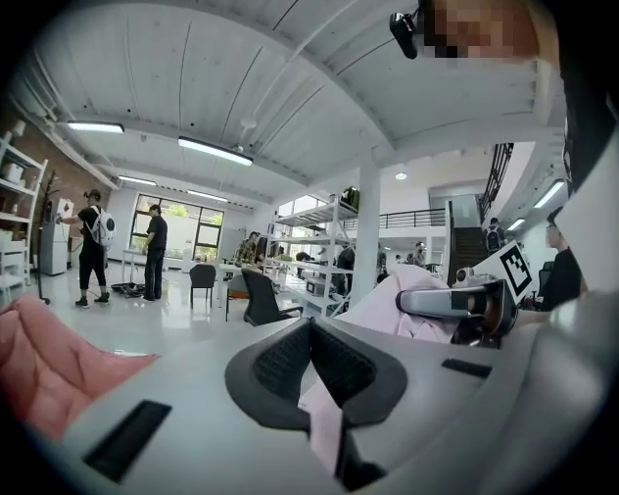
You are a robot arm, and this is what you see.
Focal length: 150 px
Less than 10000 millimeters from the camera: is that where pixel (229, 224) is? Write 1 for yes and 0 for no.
1
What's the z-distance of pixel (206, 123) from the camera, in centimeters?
That's 167.5 centimeters.
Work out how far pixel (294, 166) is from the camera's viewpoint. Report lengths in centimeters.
299.0 centimeters, roughly.
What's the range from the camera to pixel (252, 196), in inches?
It's about 180.3 inches away.
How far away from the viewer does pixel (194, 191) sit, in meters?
It's roughly 3.759 meters from the lens.
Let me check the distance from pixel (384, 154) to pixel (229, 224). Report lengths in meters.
It's about 5.312 meters.
